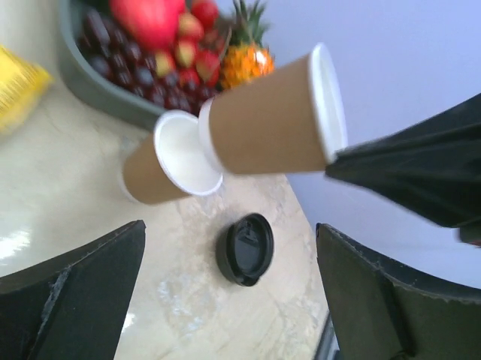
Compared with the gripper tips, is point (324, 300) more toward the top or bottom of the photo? bottom
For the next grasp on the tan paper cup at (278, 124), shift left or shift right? right
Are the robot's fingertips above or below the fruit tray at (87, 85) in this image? below
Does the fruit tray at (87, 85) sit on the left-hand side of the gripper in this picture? yes
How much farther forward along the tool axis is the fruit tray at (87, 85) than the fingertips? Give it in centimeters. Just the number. 17.9
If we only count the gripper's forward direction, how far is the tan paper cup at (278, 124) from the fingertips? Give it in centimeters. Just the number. 6.0
